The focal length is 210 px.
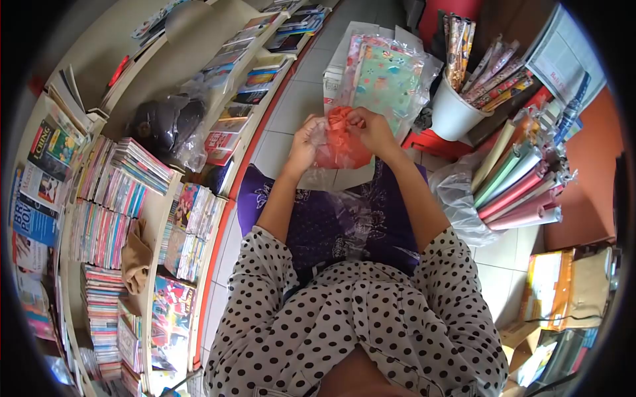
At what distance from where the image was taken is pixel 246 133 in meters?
0.81

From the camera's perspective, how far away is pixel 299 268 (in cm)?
44.0

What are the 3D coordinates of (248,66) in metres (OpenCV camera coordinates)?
(-0.385, -0.760, 0.909)

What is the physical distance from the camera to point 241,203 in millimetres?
454

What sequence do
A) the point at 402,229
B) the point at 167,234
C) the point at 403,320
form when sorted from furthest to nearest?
the point at 167,234, the point at 402,229, the point at 403,320

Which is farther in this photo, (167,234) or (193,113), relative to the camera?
(167,234)

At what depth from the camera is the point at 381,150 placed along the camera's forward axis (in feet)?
1.12

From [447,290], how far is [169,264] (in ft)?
2.73

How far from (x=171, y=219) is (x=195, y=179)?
0.23 metres

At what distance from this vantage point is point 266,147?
971 millimetres

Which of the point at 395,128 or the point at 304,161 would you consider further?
the point at 395,128

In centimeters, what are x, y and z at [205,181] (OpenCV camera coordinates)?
(-46.7, -9.0, 76.1)

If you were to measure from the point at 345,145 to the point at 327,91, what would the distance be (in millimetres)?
491

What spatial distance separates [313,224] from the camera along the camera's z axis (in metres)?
0.48

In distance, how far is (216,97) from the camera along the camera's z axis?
527 millimetres

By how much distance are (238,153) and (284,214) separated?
53.4 centimetres

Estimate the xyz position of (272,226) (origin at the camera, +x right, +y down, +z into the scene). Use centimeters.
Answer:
(-8.3, 4.4, 37.1)

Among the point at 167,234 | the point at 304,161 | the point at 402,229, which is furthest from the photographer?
the point at 167,234

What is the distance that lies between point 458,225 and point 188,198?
3.127 feet

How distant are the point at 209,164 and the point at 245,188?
1.503ft

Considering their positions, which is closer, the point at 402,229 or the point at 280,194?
the point at 280,194

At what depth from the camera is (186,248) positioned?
60.8 cm

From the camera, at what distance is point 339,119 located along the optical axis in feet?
1.24
